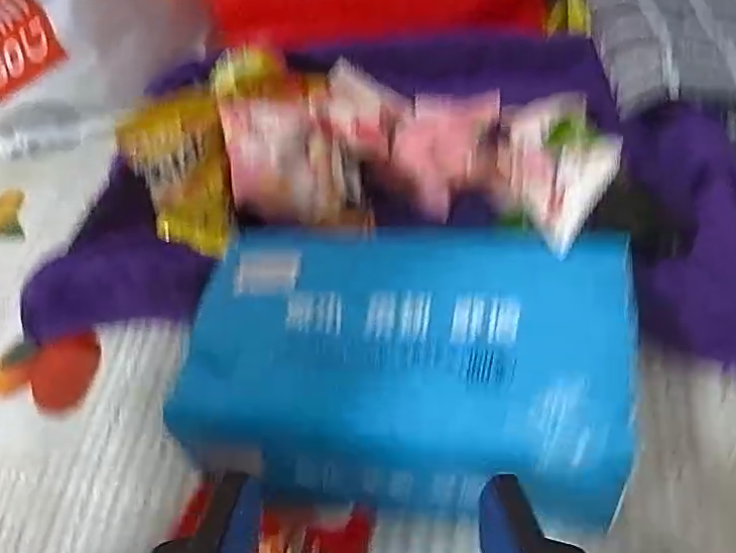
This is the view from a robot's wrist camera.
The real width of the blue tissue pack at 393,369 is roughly 10.0cm.
